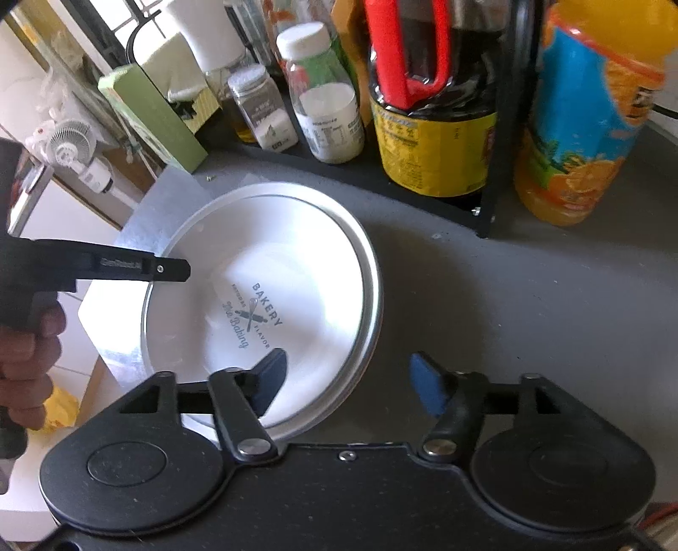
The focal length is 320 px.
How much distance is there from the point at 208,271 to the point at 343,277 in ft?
0.40

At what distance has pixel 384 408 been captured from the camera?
0.21 metres

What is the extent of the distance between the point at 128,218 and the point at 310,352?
4.640 feet

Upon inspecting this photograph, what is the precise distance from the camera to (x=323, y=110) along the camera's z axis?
0.24m

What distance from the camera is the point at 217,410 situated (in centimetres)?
6.9

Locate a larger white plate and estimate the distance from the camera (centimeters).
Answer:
[373, 296], 19.4 centimeters

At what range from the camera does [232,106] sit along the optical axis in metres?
0.28

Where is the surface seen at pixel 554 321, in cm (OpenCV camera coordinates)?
(15.7, 3.1, 20.0)

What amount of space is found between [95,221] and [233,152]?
3.995 ft

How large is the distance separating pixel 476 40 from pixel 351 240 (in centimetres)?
15.3

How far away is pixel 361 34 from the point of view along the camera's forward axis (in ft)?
0.60

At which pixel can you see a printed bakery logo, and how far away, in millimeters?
(251, 315), 232 millimeters

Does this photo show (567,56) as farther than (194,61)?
No

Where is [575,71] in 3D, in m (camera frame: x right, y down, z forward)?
(0.121, -0.112, 0.105)

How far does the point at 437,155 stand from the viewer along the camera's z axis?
0.19 metres

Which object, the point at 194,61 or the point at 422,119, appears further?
the point at 194,61

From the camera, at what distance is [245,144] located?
0.32 metres

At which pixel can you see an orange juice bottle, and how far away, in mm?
(585, 118), 124 mm

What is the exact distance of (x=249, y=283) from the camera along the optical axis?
242mm

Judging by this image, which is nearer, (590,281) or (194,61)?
(590,281)
